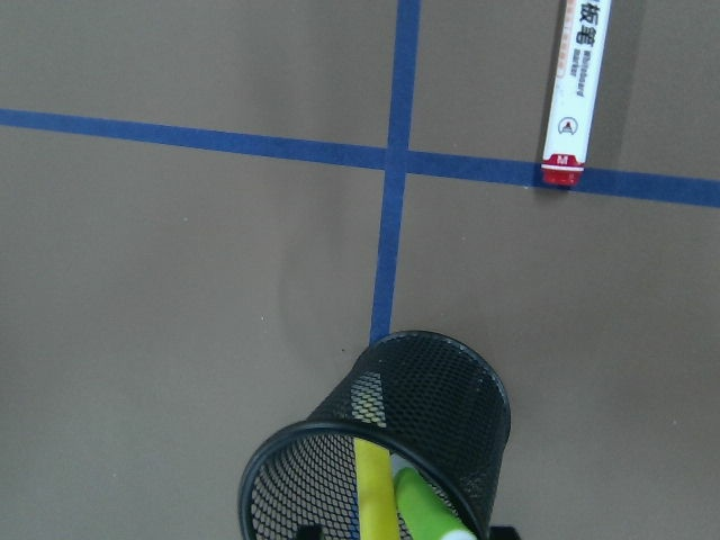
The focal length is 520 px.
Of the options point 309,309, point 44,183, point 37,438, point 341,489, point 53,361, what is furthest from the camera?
point 37,438

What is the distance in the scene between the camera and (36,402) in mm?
371

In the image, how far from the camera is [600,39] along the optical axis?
7.35 inches

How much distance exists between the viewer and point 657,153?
0.198 metres

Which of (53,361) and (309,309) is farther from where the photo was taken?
(53,361)

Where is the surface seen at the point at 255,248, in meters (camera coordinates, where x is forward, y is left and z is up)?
(0.273, 0.055, 0.011)

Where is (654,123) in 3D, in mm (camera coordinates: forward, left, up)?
(196, -111, 55)

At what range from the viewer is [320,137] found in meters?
0.246

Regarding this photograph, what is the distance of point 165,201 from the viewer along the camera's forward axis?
0.287 metres

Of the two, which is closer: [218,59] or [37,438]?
[218,59]

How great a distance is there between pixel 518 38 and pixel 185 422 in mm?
278

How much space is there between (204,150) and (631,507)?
0.879ft

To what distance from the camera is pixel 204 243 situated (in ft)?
0.932

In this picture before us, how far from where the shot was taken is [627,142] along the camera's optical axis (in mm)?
201

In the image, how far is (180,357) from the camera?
31.0 centimetres

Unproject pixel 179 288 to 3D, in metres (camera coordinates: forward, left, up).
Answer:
(0.298, 0.104, -0.012)

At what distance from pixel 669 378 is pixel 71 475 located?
0.389m

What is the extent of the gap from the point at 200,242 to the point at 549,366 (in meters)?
0.189

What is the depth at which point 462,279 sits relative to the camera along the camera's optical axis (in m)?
0.237

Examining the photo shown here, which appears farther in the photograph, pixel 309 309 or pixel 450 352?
pixel 309 309

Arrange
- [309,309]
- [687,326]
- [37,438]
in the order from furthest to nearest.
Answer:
[37,438], [309,309], [687,326]

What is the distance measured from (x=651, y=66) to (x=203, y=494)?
1.092 ft

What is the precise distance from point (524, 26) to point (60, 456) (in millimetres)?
404
